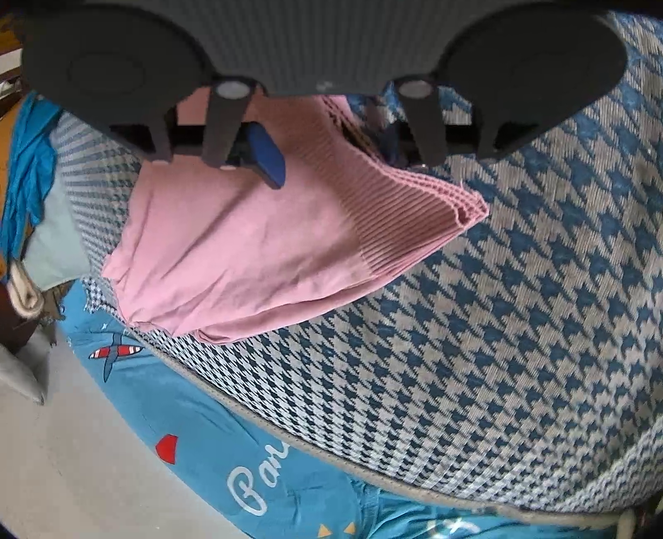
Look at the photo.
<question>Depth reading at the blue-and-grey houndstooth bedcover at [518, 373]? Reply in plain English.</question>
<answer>I'd say 6.4 inches.</answer>
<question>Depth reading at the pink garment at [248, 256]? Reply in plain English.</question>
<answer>It's roughly 8.6 inches from the lens.</answer>
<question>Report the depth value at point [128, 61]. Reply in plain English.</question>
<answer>Looks like 1.7 inches.</answer>
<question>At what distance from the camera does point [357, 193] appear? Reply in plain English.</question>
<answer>It's roughly 6.1 inches from the lens.</answer>
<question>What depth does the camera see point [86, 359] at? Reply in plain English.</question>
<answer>The depth is 23.0 inches.</answer>
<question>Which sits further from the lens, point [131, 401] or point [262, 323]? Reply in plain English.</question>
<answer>Point [131, 401] is more distant.</answer>
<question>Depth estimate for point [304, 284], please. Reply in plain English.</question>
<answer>Estimated at 7.8 inches.</answer>
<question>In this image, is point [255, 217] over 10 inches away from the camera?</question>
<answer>Nope.</answer>
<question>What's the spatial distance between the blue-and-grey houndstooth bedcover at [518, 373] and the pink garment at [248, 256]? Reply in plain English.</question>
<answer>Somewhere around 8.0 inches.</answer>
